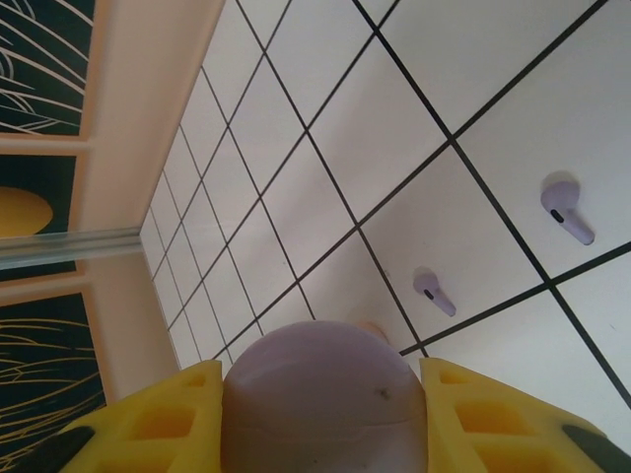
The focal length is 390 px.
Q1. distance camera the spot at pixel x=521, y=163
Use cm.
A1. Roughly 20.9 cm

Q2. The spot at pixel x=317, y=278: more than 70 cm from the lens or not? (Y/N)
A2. N

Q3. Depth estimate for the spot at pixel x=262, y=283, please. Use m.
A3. Roughly 0.426 m

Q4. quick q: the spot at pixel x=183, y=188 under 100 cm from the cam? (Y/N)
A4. Y

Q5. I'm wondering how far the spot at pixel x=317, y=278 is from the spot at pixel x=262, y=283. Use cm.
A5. Roughly 9.5 cm

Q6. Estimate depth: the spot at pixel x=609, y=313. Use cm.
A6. Roughly 18.7 cm

